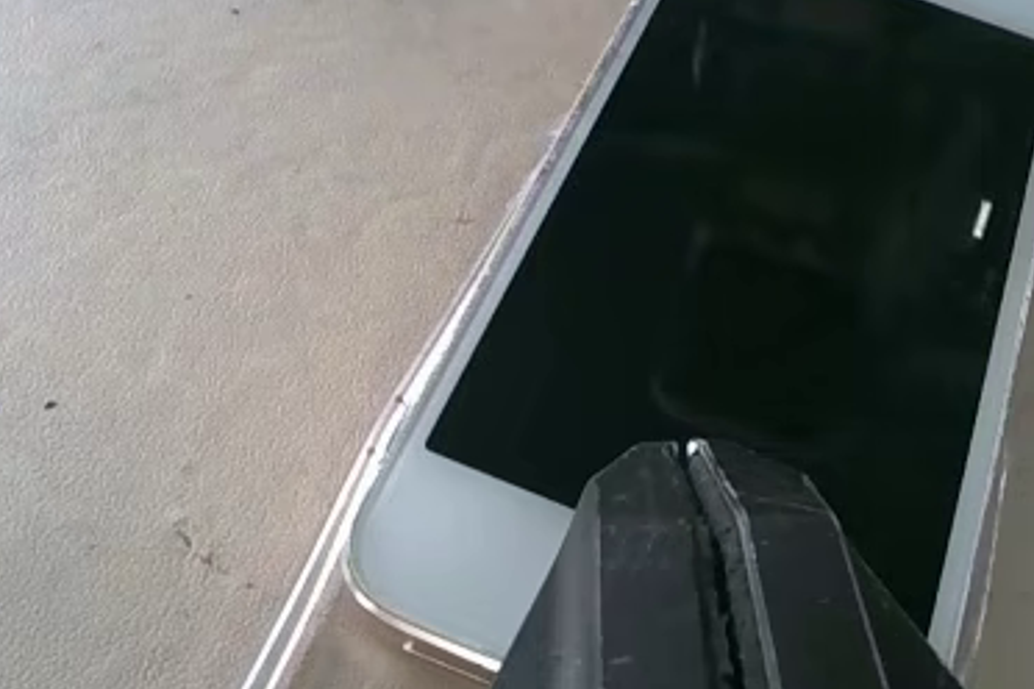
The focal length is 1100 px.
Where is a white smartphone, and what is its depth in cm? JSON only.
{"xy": [768, 248], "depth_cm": 12.7}
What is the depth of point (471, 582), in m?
0.10
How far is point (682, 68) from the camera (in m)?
0.14
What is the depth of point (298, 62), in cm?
14.8
